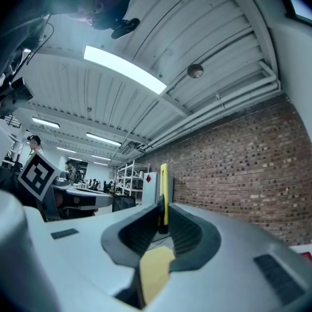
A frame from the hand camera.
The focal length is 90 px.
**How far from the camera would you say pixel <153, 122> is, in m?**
2.387 m

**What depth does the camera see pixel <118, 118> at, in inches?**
89.1 in

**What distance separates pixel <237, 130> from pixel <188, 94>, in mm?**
1078 mm

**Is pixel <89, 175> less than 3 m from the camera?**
nope

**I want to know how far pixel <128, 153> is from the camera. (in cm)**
418.9 cm

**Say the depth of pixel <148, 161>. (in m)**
3.351 m

